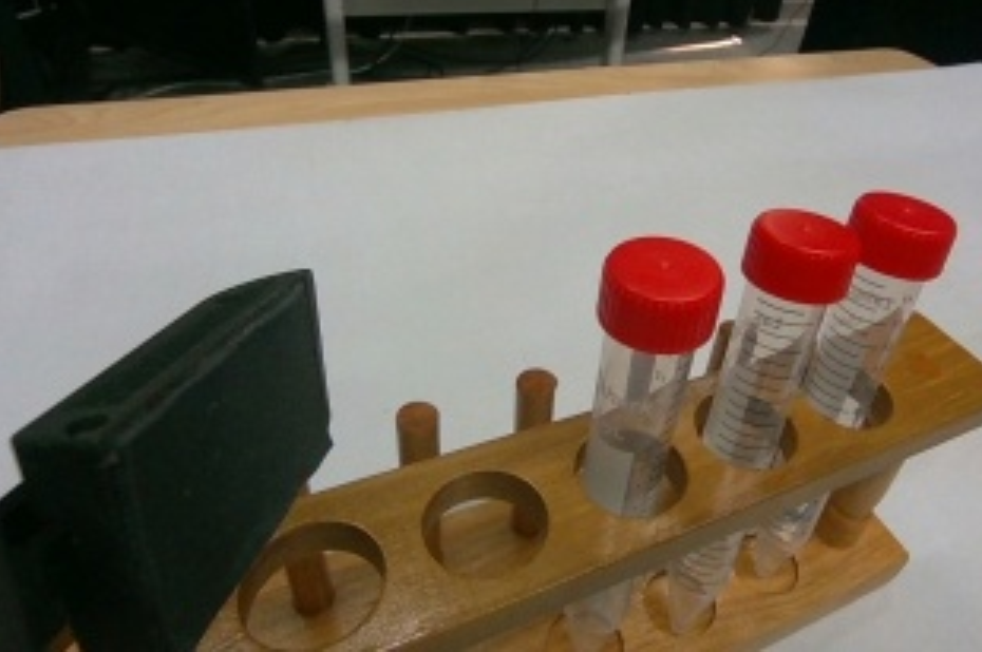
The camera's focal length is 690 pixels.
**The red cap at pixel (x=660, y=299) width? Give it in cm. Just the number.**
1.9

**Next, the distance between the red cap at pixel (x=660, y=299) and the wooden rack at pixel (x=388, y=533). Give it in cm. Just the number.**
6.4

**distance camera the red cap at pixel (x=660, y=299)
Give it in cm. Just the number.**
10.7

